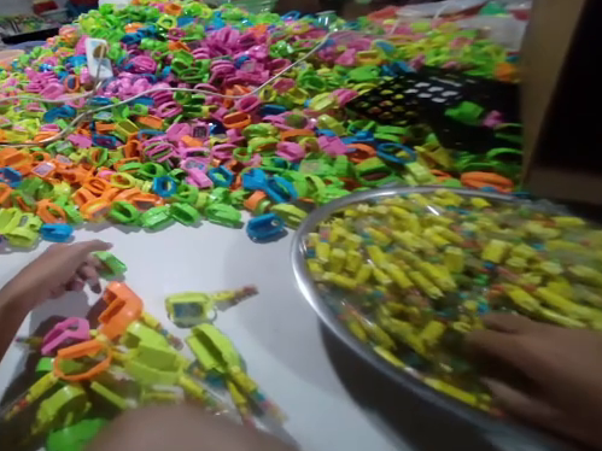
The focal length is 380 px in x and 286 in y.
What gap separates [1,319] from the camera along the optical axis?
0.327 meters

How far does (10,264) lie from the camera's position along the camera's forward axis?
21.30 inches

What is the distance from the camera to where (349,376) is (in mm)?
484

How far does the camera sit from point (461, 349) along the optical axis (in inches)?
17.85

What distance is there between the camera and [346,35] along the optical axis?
96.7cm

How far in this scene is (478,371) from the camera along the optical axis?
0.447 m

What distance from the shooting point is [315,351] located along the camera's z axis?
51.1 centimetres

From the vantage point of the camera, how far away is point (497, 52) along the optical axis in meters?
1.060

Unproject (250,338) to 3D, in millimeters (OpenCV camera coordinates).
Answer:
(-65, 167, 501)

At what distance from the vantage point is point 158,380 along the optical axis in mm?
414
